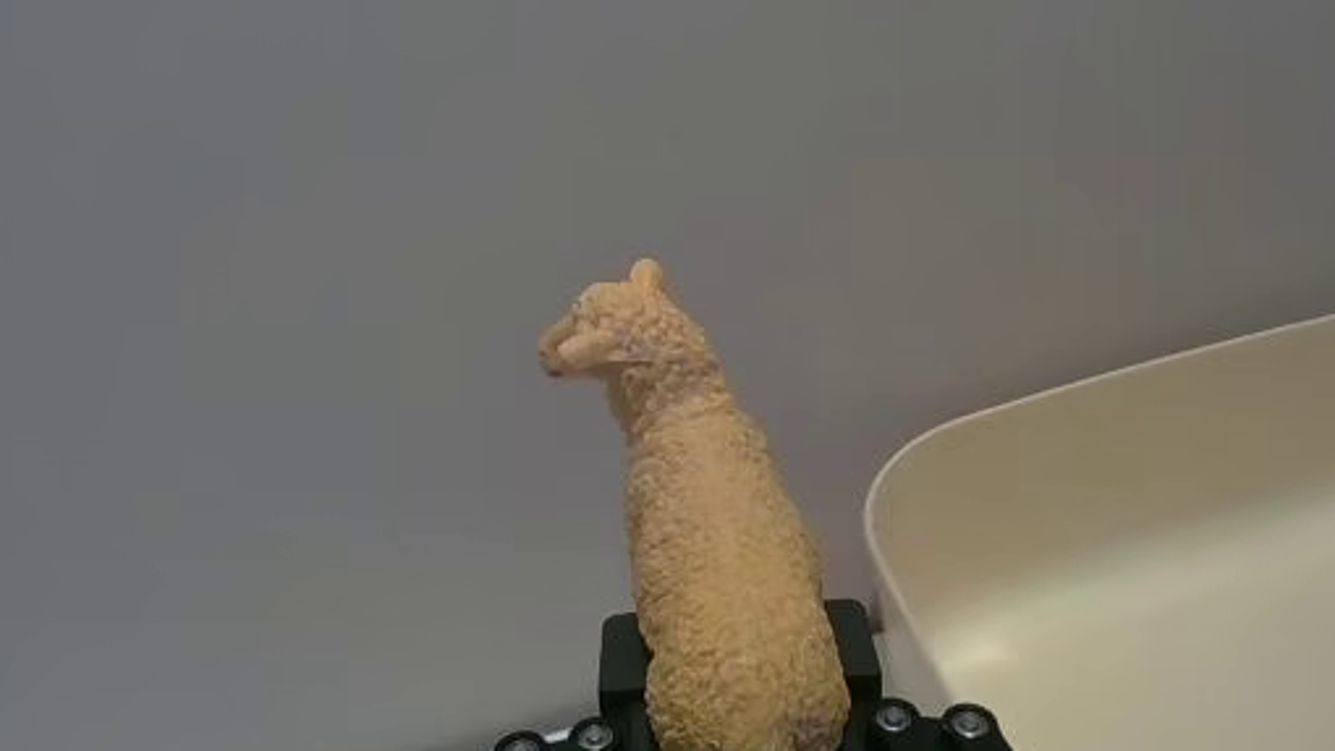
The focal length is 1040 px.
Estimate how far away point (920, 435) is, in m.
0.329
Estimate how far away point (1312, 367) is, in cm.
33.9
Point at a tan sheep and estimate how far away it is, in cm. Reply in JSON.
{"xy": [705, 556], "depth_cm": 15.9}
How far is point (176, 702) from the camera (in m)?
0.294
